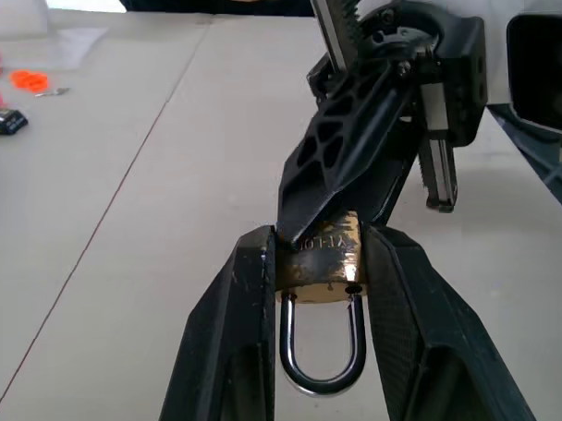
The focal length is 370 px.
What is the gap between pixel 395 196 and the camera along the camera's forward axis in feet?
0.371

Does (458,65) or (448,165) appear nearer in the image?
(458,65)

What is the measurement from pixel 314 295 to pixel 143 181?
0.258 metres

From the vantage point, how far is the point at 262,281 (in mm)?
71

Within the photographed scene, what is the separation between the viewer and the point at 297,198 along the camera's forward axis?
0.100 meters

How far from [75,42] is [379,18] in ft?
1.826

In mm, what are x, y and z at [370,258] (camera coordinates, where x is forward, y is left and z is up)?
(88, -22, -12)

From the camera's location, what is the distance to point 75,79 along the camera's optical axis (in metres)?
0.447

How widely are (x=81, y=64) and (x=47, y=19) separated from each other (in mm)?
155

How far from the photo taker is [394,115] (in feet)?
0.359

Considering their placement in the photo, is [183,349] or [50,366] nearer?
[183,349]

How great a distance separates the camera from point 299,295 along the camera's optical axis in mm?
93

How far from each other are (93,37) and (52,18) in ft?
0.420

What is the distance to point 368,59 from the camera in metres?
0.117

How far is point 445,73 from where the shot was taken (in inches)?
4.38

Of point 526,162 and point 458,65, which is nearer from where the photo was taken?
point 458,65

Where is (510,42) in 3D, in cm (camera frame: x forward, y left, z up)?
(11.6, -7.5, 5.5)

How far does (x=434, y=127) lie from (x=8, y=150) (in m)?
0.374

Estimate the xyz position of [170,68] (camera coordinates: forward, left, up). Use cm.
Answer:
(47.9, 14.5, 18.7)

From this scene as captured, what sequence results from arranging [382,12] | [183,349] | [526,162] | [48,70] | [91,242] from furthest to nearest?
[48,70], [526,162], [91,242], [382,12], [183,349]

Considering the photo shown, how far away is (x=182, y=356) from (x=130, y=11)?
0.764 meters

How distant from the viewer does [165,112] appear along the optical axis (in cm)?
39.8

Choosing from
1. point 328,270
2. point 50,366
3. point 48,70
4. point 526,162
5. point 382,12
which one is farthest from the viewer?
point 48,70
